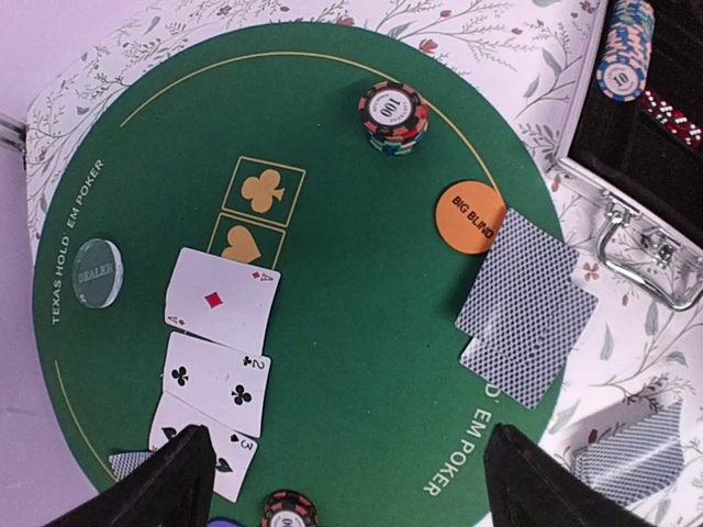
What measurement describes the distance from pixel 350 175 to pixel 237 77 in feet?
0.446

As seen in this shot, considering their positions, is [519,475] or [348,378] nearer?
[519,475]

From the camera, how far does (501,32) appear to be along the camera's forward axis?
0.827 feet

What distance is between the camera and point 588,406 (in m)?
0.212

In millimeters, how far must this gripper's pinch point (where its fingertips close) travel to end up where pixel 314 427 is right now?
160

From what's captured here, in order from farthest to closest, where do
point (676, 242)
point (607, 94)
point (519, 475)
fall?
point (607, 94), point (676, 242), point (519, 475)

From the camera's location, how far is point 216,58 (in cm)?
28.7

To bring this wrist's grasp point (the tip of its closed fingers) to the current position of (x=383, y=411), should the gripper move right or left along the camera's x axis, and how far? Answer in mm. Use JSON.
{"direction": "right", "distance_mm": 23}

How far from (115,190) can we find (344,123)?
21.0 cm

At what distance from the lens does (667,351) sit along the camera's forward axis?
0.673 ft

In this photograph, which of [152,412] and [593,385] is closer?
[593,385]

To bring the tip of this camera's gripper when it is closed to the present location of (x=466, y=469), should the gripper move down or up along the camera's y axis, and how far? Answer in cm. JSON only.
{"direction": "down", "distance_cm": 9.1}

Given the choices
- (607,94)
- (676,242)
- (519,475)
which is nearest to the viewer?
(519,475)

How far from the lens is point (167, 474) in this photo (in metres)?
0.067

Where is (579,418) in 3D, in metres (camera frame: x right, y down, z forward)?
(0.162, 0.112, 0.212)

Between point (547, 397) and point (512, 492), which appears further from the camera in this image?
point (547, 397)

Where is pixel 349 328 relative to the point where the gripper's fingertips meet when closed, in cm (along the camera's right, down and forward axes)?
(0.1, -0.6, 14.9)

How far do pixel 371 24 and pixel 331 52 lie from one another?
0.144 ft

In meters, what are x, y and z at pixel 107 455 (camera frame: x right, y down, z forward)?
(-0.220, 0.179, 0.261)

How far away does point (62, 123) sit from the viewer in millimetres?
317

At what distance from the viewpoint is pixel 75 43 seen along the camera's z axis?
335 millimetres

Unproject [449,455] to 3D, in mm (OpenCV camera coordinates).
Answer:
(68, 132, 222)

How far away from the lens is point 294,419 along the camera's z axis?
241 millimetres

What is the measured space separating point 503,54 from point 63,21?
56.9 centimetres

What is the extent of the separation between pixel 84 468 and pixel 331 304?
304 mm

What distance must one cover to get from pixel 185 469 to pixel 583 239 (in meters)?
0.262

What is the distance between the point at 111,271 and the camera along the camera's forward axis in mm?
269
